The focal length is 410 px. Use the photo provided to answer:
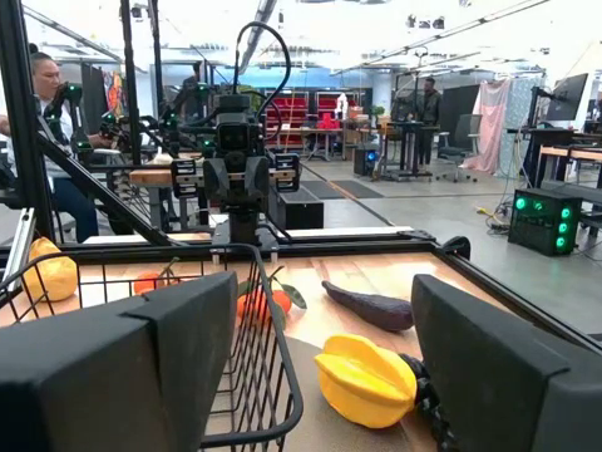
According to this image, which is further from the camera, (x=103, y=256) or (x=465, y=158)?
(x=465, y=158)

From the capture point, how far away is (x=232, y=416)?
0.362 meters

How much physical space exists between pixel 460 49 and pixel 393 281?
6.025 meters

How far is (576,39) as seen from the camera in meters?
4.872

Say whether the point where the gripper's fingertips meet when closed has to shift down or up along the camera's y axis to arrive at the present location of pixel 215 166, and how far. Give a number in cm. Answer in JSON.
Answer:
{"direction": "up", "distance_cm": 10.1}

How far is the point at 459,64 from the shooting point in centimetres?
573.3

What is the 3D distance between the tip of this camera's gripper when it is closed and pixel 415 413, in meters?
0.312

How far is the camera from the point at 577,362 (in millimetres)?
64

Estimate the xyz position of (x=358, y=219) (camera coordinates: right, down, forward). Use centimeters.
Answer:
(57.4, -7.0, 413.6)

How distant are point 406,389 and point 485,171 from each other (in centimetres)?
595.5

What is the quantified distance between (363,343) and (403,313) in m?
0.145

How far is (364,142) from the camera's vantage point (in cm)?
595.3

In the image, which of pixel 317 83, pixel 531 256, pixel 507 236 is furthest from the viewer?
pixel 317 83

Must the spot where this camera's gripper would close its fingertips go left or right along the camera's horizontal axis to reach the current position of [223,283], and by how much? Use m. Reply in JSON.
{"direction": "left", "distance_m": 0.025}

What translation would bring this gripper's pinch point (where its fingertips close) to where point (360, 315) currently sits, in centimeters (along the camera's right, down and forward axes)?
(7.2, 10.2, 43.4)

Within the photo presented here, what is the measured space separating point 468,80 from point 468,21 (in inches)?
30.57

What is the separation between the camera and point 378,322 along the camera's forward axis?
20.34 inches

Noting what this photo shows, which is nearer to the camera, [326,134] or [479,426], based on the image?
[479,426]

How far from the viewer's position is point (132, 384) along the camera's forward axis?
5.3 cm

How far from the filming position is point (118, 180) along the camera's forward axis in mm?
2241

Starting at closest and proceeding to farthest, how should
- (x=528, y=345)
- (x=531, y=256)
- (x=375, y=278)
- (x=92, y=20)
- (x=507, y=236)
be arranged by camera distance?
(x=528, y=345) < (x=375, y=278) < (x=531, y=256) < (x=507, y=236) < (x=92, y=20)

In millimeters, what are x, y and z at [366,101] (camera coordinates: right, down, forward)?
(937, -1787, 5813)

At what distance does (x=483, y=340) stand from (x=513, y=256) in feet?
12.566

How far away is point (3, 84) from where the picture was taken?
63.8cm

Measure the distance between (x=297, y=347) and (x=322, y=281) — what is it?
0.167 metres

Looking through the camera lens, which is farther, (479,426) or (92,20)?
(92,20)

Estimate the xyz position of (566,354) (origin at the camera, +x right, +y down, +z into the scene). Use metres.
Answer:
(0.043, 0.021, 0.067)
